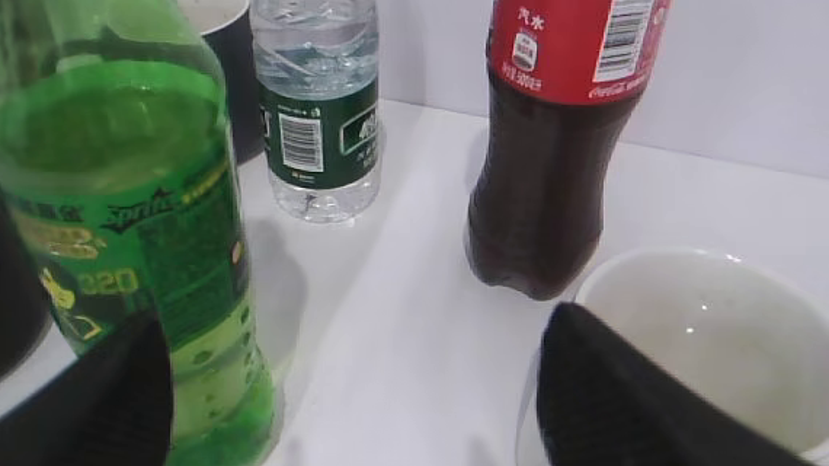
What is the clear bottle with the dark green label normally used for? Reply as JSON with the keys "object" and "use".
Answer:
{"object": "clear bottle with a dark green label", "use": "holding drinking water"}
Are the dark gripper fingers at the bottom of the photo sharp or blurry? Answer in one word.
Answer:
Blurry
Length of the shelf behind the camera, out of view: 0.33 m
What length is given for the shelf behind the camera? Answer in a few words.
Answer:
0.33 m
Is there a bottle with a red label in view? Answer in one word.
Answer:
Yes
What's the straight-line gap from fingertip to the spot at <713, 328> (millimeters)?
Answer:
157 mm
